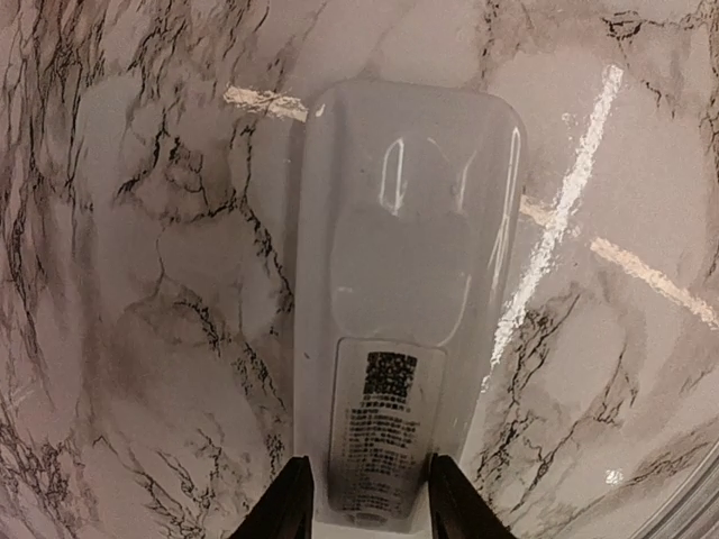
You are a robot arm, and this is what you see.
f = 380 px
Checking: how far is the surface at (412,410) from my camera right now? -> ~0.084 meters
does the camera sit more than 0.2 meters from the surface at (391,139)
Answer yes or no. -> no
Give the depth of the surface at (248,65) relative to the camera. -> ~0.087 meters
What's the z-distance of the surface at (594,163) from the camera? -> ~0.084 meters
